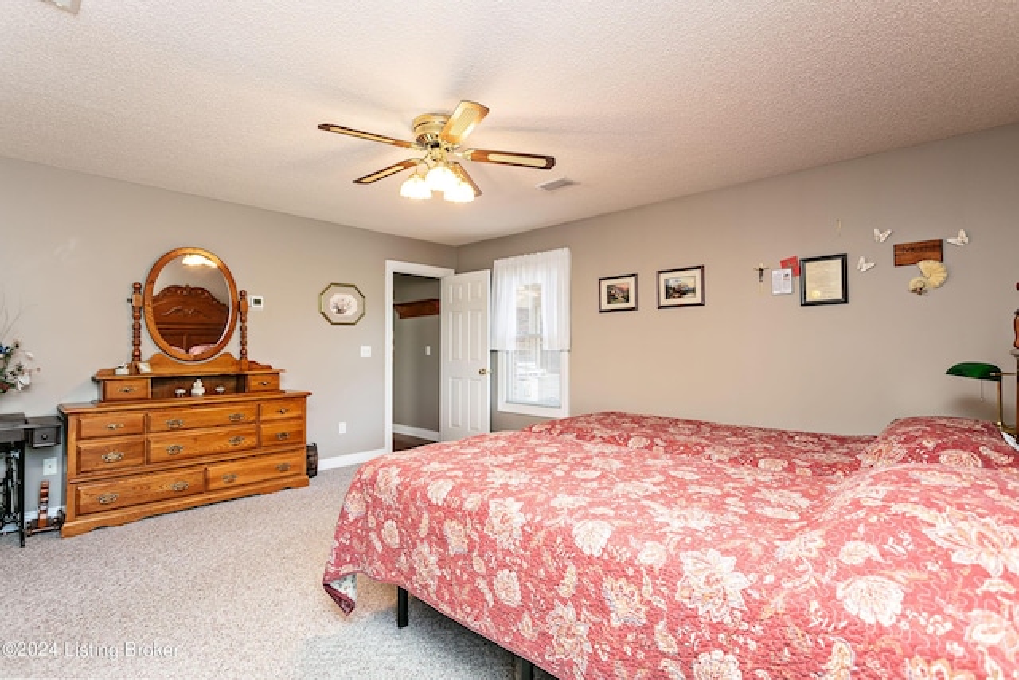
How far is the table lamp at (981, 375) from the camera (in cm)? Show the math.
Edge pixels: (946, 370), (1004, 427)
True span: about 38.6 cm
Apparent span = sqrt((1004 - 946)^2 + (427 - 370)^2) = 81 px
Focal length: about 480 px
Distance from the camera = focal length * true span / apparent span = 480 * 38.6 / 81 = 228.7 cm
